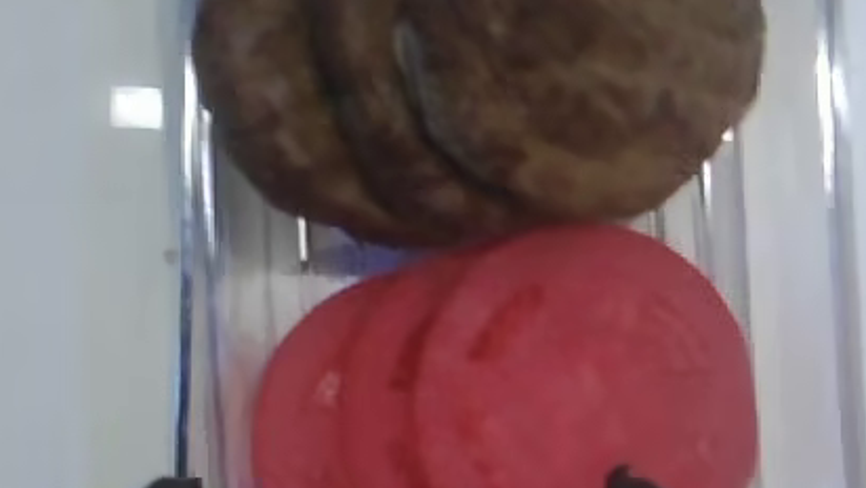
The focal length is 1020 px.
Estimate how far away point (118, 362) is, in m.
0.262
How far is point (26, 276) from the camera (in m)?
0.262
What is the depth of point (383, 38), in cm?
20.3
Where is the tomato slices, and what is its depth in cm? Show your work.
Location: (511, 411)
Endpoints: (248, 471), (750, 377)
Size in pixels = sqrt((750 - 248)**2 + (471 - 377)**2) = 511 px
True size ~ 11.8 cm
Depth = focal length * true size / size in pixels = 1020 * 11.8 / 511 = 23.6 cm
